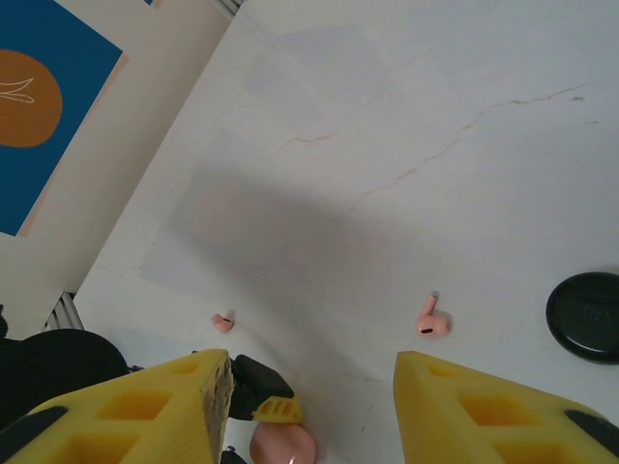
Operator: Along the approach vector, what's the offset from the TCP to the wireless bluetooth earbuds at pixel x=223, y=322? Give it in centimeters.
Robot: 24.8 cm
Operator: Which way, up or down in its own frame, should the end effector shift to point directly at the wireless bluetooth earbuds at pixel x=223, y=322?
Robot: down
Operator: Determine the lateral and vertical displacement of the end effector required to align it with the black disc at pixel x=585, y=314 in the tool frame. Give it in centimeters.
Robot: right 14.7 cm, down 5.8 cm
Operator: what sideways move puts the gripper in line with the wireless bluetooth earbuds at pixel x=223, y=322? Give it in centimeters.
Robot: left 9.3 cm
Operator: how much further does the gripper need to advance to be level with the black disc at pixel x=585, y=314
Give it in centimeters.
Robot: 9.3 cm
